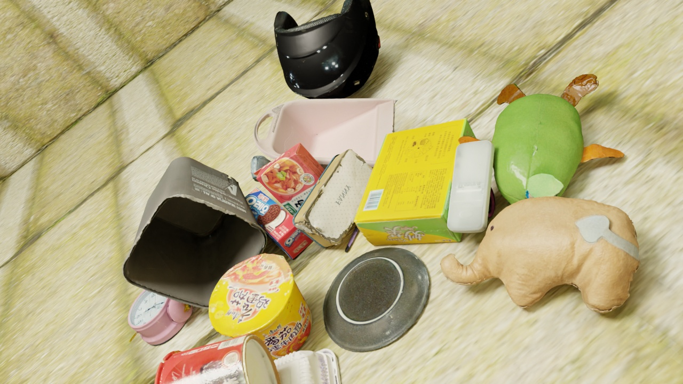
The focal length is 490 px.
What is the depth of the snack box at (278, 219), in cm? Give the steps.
Edges: (251, 191), (302, 251)
Physical span: about 15.5 cm
Span in the image = sqrt((302 - 251)^2 + (251 - 191)^2) = 79 px
Distance = focal length * physical span / span in the image = 490 * 15.5 / 79 = 96.1 cm
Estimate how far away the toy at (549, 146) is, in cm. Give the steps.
Edges: (494, 152), (624, 153)
Physical span: about 19.1 cm
Span in the image = sqrt((624 - 494)^2 + (153 - 152)^2) = 130 px
Distance = focal length * physical span / span in the image = 490 * 19.1 / 130 = 72.0 cm
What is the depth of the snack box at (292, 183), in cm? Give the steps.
Edges: (255, 170), (297, 211)
Physical span: about 11.3 cm
Span in the image = sqrt((297 - 255)^2 + (211 - 170)^2) = 59 px
Distance = focal length * physical span / span in the image = 490 * 11.3 / 59 = 93.8 cm
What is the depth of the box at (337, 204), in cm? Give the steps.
Edges: (364, 160), (312, 239)
Physical span: about 16.8 cm
Span in the image = sqrt((364 - 312)^2 + (239 - 160)^2) = 95 px
Distance = focal length * physical span / span in the image = 490 * 16.8 / 95 = 86.7 cm
